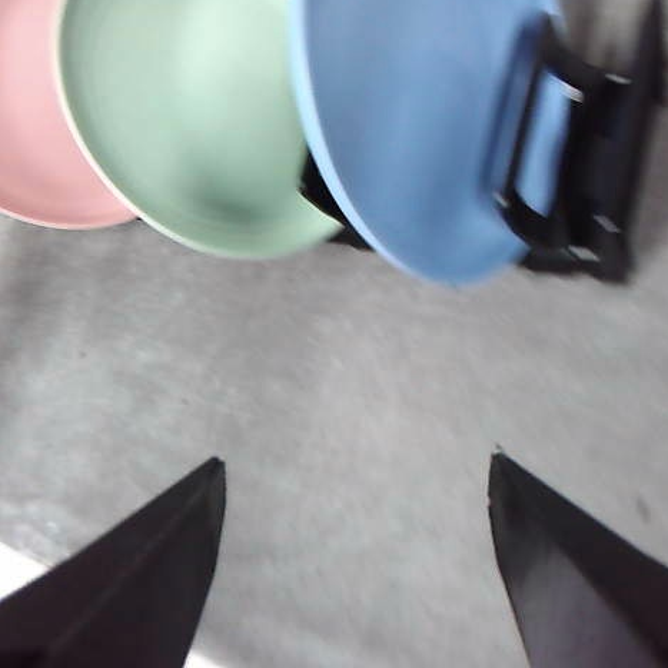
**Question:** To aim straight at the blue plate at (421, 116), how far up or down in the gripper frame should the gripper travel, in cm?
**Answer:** Up: 5.2 cm

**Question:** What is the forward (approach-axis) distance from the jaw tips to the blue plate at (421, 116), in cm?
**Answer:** Roughly 23.1 cm

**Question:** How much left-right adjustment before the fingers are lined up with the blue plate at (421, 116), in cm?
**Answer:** Right: 3.3 cm

